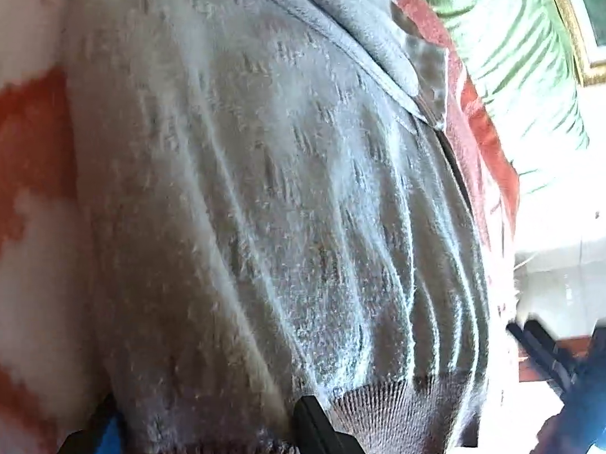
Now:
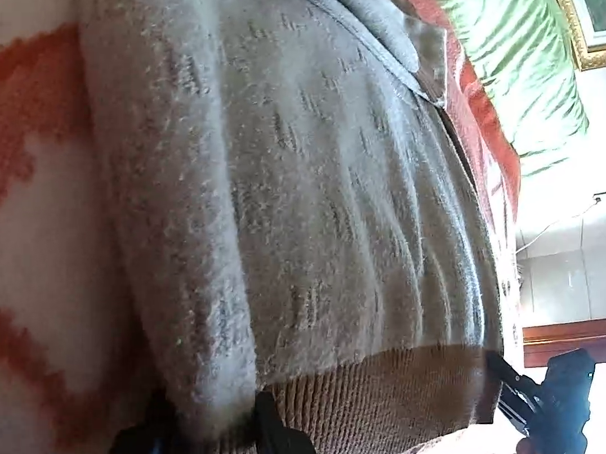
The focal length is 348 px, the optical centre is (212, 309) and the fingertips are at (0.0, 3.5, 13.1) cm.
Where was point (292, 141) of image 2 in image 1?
[282, 187]
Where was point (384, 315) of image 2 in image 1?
[371, 350]
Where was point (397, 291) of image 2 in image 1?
[387, 325]
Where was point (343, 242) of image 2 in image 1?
[327, 286]
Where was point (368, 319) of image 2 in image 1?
[349, 358]
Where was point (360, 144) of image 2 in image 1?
[354, 178]
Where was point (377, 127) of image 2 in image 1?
[373, 156]
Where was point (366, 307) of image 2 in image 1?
[348, 347]
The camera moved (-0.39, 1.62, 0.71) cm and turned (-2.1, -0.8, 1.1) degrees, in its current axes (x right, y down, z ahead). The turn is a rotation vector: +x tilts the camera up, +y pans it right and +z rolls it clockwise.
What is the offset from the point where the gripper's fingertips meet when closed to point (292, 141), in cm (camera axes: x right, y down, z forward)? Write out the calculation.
In image 1: (282, 187)
Lens distortion: too large to triangulate
Depth ≈ 13.9 cm
Right of the camera ≈ 3.6 cm
Down from the camera ≈ -7.5 cm
From the fingertips = (right, down, depth) - fingertips = (3.6, -7.5, 13.9) - (0.0, 3.5, 13.1) = (3.6, -11.0, 0.8) cm
Between the fingers? no
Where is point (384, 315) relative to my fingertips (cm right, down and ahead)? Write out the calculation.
In image 1: (371, 350)
Lens distortion: too large to triangulate
Depth ≈ 16.6 cm
Right of the camera ≈ 9.0 cm
Down from the camera ≈ 0.3 cm
From the fingertips = (right, down, depth) - fingertips = (9.0, 0.3, 16.6) - (0.0, 3.5, 13.1) = (9.0, -3.2, 3.5) cm
Between the fingers? no
